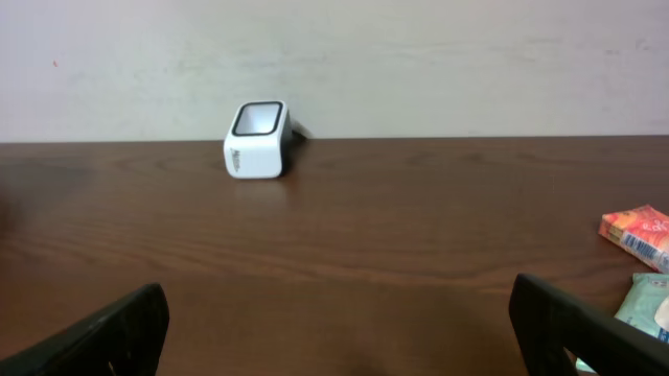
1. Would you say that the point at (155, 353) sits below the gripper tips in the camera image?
yes
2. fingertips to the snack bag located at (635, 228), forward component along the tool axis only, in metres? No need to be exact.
approx. 0.21 metres
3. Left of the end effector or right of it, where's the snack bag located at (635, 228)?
right
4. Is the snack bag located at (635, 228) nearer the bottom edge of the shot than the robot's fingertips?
no
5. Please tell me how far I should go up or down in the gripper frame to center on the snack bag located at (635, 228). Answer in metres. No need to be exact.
down 0.10 metres
